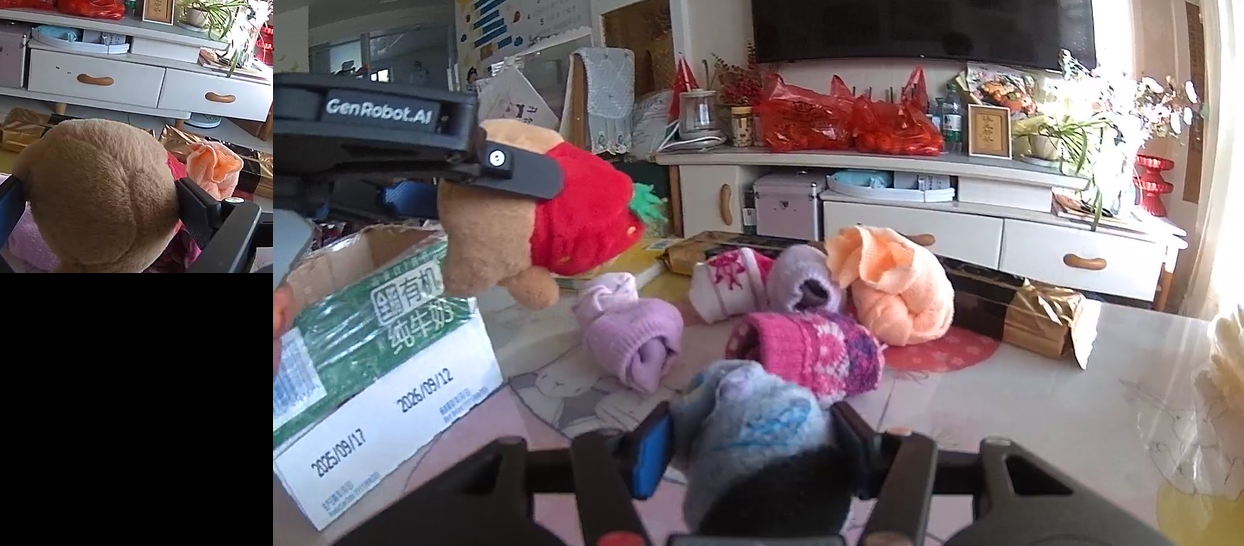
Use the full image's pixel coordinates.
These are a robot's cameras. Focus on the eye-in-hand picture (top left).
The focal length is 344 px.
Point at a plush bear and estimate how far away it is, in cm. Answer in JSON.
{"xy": [101, 193], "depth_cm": 11.7}
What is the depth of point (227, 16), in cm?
143.1
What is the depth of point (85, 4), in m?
1.317
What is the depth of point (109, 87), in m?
1.416
